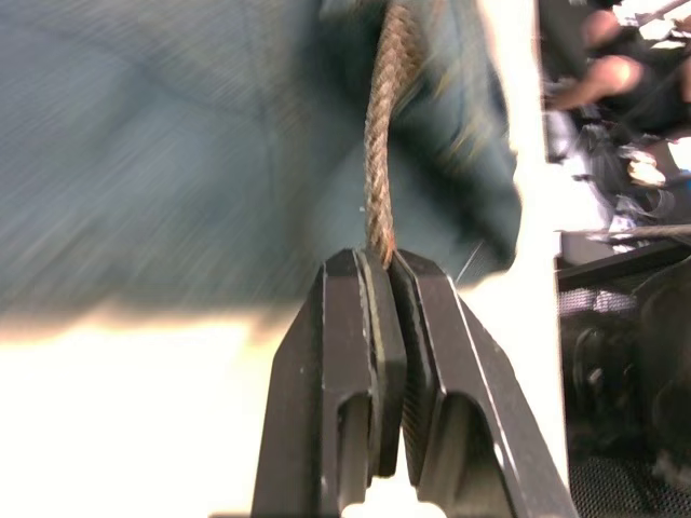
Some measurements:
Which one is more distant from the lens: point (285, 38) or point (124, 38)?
point (285, 38)

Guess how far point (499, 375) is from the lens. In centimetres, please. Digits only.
6.2

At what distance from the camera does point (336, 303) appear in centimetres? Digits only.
6.8

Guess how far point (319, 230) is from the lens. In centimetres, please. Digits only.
13.1

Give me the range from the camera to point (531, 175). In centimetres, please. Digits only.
26.8

